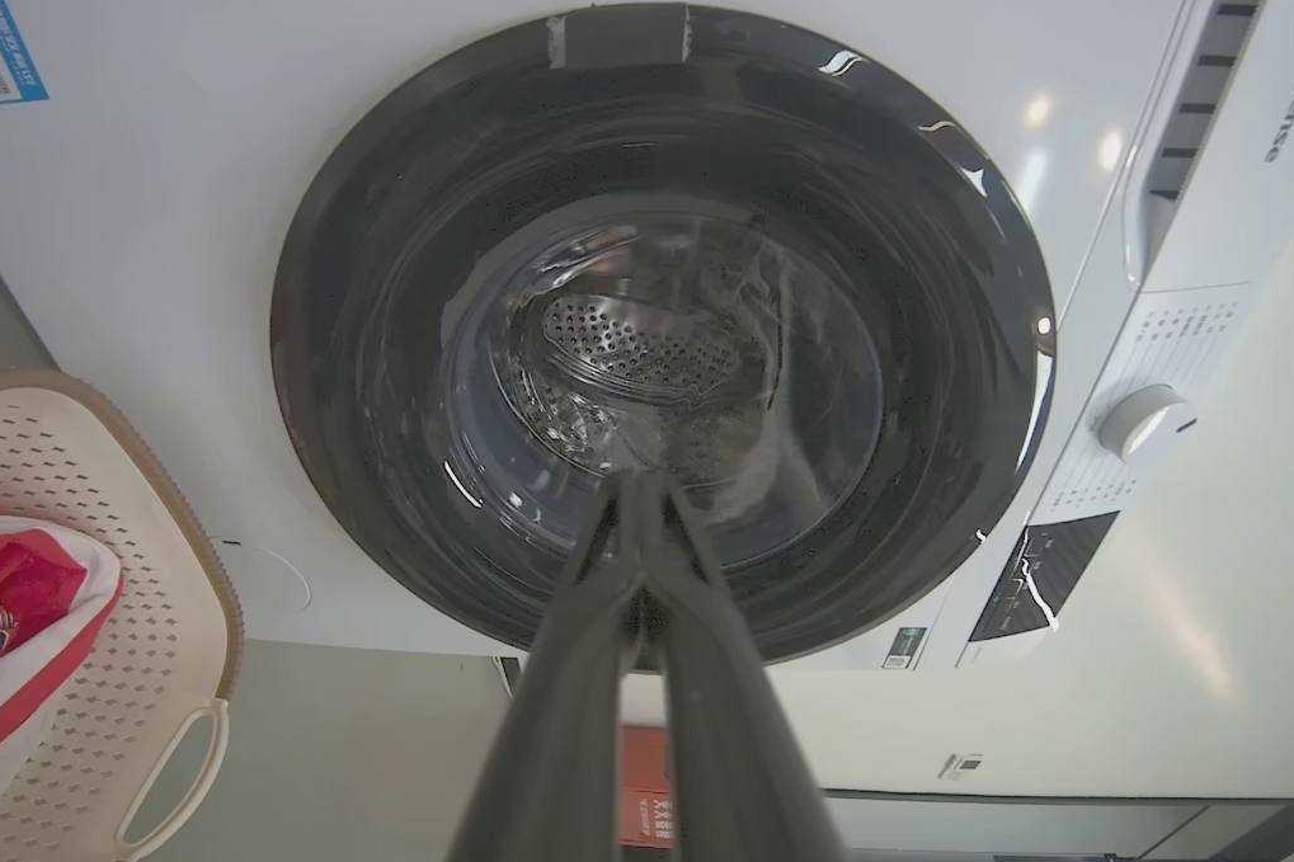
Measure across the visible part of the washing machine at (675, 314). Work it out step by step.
Actual size ~ 83.1 cm
Opposite edges: (27, 314), (1238, 314)
Apparent size = 1238 - 27 = 1211 px
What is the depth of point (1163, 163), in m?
0.330
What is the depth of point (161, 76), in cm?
33.7
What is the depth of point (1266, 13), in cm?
28.4
